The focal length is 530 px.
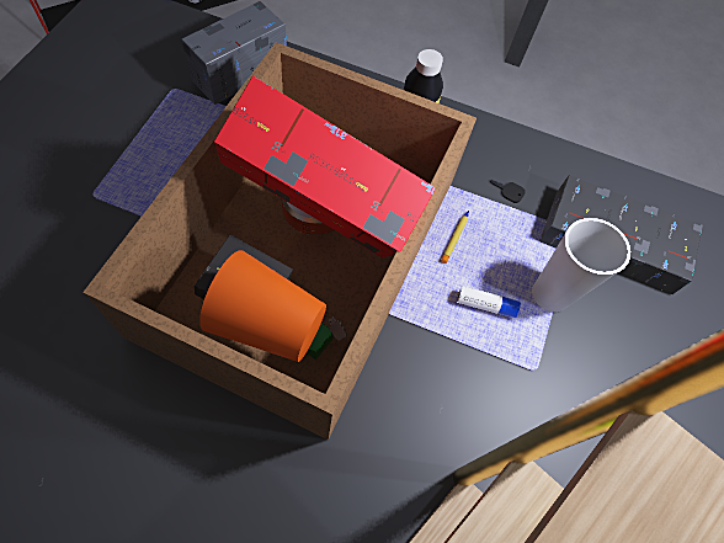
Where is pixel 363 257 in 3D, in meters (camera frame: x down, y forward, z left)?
(-0.016, 0.659, -0.001)

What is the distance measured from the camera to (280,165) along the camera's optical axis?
51.2cm

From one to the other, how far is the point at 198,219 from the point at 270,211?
0.324ft

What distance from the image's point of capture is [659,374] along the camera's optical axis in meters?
0.23

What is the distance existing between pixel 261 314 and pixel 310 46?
161.1cm

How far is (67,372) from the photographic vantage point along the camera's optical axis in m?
0.56

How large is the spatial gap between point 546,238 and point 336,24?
152.6 cm

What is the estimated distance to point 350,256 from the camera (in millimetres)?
658

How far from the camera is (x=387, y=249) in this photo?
0.55 m

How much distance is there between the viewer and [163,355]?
565mm

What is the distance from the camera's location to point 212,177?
60.7 centimetres

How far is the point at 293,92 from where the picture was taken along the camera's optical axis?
694 mm

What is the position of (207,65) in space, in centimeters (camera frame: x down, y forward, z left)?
(-26.9, 69.8, 20.4)

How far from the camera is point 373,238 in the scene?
534 millimetres

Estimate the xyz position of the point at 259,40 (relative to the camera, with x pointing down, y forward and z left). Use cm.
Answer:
(-31.3, 73.0, 14.1)

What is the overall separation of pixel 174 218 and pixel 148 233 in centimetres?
4.4
